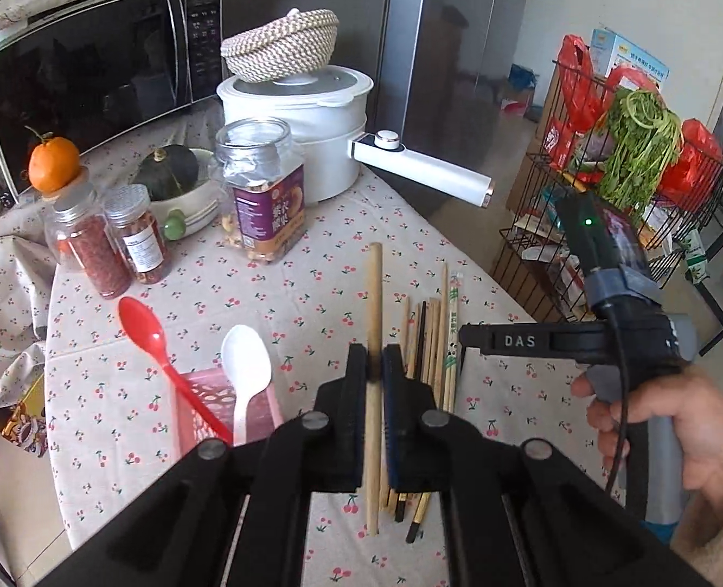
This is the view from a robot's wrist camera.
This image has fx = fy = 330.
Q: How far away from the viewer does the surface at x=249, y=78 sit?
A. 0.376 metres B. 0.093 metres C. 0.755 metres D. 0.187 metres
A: A. 0.376 metres
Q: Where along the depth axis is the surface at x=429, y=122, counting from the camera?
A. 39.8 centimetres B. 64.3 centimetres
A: B. 64.3 centimetres
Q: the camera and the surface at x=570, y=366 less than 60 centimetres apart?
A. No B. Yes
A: B. Yes
